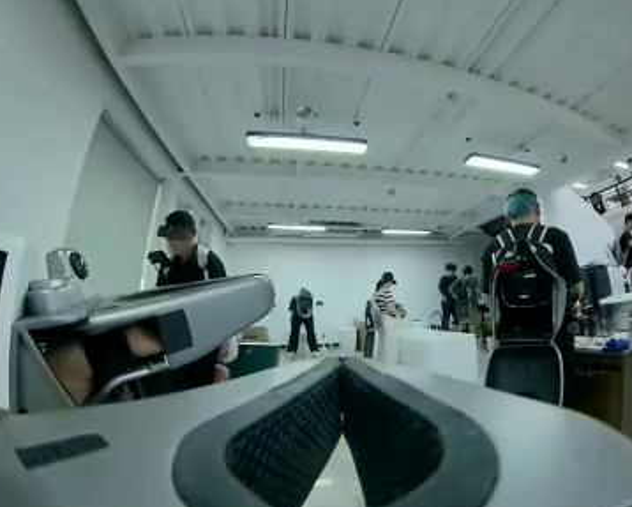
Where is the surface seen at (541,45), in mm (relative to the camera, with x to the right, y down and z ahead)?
(1742, -1611, 1291)

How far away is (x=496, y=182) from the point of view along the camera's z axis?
3757 mm

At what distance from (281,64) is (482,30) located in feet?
4.965

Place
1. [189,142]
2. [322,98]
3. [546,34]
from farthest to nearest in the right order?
1. [189,142]
2. [322,98]
3. [546,34]

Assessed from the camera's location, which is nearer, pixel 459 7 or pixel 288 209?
pixel 459 7

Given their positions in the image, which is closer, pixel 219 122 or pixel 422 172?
pixel 219 122

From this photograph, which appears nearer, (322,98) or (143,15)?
(143,15)

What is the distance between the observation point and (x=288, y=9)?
135.4 centimetres

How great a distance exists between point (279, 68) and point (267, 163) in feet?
5.363

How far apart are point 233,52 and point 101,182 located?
1811 mm

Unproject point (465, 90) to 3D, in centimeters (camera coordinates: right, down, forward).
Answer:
(124.1, -135.8, 179.4)

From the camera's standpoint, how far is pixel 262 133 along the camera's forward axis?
2.334 m

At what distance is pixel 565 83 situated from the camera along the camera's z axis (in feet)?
5.207

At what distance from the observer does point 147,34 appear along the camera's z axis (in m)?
1.474

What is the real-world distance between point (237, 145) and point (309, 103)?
1.172 m

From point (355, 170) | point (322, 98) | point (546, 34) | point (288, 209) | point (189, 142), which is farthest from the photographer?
point (288, 209)

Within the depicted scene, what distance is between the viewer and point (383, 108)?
2332mm

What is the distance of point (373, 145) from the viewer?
3000mm

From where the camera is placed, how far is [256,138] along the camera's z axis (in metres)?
2.348

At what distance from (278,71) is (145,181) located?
2.177 m

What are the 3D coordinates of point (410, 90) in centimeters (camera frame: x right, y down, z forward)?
(83.7, -146.4, 205.5)

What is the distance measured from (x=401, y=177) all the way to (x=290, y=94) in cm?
212.6

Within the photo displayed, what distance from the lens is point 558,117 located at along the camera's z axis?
1.921m
